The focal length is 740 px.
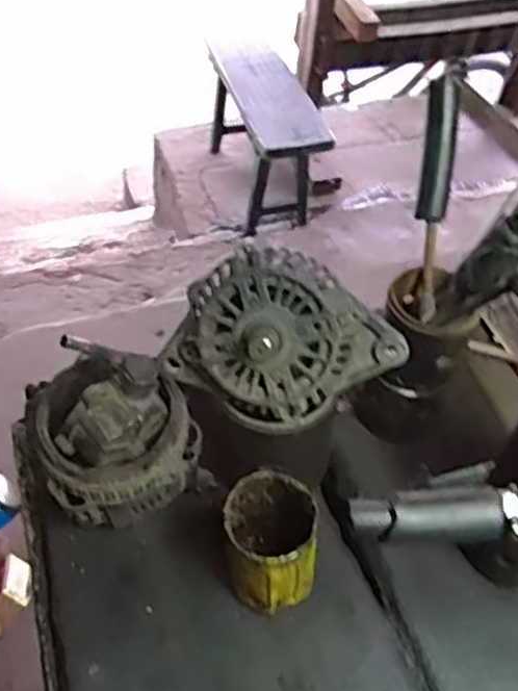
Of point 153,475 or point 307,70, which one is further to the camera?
point 307,70

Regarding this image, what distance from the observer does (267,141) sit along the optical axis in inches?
90.91

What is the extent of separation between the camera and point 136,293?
258.0 cm

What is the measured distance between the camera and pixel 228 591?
2.181ft

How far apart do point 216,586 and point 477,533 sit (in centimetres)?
30.4

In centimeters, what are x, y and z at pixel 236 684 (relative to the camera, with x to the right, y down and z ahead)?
(-1.9, 27.7, 61.3)

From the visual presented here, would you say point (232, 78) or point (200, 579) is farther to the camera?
point (232, 78)

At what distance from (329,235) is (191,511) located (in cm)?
212.2

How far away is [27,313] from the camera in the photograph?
2.494 meters

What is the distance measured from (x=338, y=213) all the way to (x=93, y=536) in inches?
92.93

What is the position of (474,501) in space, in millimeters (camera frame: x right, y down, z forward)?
(127, 92, 445)

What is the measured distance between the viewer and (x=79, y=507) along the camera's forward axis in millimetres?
636

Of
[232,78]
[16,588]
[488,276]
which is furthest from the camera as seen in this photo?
[232,78]

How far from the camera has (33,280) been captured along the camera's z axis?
2.607m

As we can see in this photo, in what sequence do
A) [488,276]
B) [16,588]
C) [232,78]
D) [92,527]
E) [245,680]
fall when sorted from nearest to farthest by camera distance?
[16,588]
[488,276]
[245,680]
[92,527]
[232,78]

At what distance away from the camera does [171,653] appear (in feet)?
2.055

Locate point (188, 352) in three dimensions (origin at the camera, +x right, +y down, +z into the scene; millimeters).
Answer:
(-58, 5, 608)

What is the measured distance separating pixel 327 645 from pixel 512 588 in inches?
7.01

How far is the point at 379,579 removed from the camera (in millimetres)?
685

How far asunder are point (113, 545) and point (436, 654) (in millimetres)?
298

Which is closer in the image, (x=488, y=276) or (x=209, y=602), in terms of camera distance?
(x=488, y=276)

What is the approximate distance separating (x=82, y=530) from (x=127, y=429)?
0.507ft

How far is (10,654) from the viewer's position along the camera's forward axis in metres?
1.344
